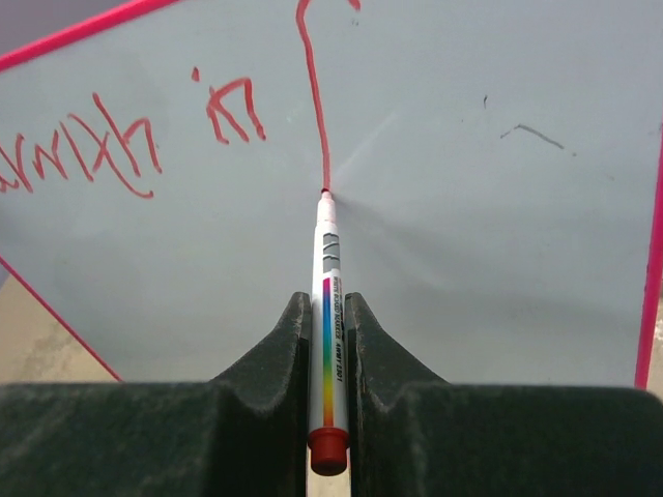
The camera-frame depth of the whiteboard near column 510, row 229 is 8 inches.
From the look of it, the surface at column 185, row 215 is 10 inches from the camera.
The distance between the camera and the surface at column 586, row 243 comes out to 7 inches.
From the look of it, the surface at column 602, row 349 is 9 inches from the camera.
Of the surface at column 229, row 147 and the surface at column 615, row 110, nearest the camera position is the surface at column 615, row 110.
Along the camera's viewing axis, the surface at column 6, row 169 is 10 inches out.
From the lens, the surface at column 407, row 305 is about 10 inches away.
